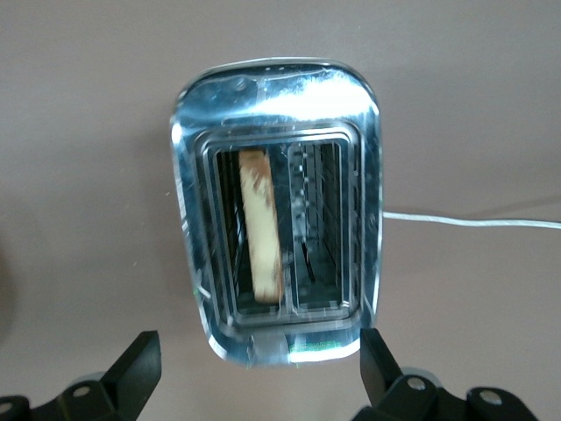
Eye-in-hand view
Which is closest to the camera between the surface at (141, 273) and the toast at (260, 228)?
toast at (260, 228)
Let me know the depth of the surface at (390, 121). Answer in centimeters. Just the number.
41.5
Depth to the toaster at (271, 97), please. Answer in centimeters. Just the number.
22.8
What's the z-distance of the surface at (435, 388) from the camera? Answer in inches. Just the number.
4.0
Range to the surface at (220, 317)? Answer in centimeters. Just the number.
28.3
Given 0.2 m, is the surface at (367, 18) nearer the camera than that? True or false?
false
